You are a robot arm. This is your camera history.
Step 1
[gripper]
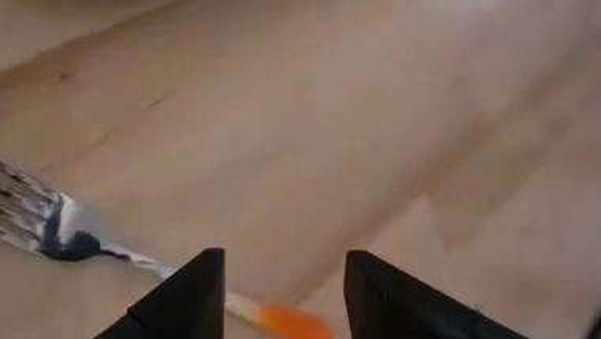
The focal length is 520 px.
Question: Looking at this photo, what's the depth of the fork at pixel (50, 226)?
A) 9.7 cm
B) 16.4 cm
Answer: B)

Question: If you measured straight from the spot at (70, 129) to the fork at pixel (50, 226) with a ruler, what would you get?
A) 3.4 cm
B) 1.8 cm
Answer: A)

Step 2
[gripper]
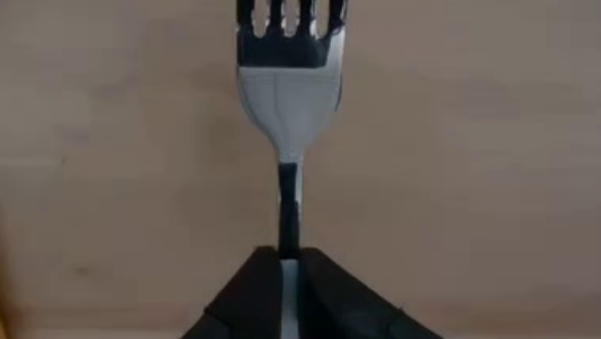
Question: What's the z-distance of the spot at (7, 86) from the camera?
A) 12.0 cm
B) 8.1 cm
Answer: A)

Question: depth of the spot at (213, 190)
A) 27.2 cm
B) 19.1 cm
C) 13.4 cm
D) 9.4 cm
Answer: C)

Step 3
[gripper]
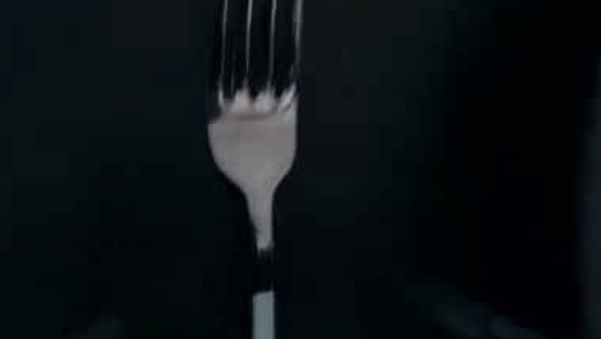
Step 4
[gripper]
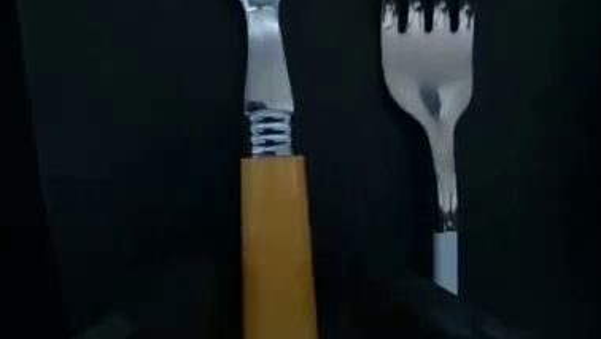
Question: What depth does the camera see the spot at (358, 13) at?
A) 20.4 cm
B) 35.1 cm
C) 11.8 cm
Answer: C)

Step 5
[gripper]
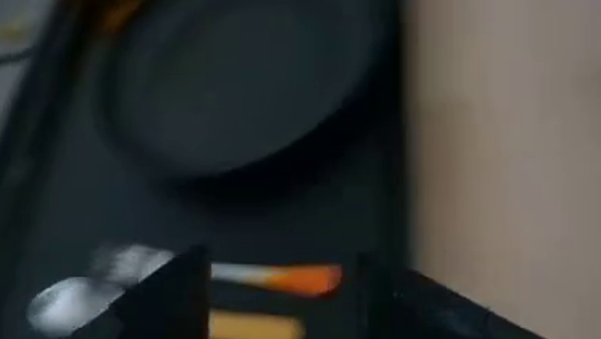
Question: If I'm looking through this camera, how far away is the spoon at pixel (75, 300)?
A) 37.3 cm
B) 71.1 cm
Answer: A)

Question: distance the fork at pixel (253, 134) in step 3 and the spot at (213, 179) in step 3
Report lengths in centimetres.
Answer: 1.4 cm

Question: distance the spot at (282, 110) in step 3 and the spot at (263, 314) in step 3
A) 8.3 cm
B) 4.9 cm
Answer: B)

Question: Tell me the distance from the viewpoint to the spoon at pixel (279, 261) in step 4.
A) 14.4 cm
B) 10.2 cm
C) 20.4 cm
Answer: B)

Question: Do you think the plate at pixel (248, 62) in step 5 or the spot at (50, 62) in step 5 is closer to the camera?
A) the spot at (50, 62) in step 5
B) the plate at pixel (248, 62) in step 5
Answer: B)

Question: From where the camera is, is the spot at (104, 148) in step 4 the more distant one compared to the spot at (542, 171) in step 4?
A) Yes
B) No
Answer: B)

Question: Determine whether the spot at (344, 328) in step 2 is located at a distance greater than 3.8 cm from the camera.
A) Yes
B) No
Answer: A)

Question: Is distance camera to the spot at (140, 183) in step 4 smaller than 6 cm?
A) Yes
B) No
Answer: B)

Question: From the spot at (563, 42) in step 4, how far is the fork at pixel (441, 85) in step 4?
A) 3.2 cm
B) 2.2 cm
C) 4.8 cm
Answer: A)

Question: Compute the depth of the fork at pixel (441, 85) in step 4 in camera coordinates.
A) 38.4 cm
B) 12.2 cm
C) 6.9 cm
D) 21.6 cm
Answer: B)

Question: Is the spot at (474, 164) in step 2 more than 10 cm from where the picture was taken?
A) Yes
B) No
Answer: A)

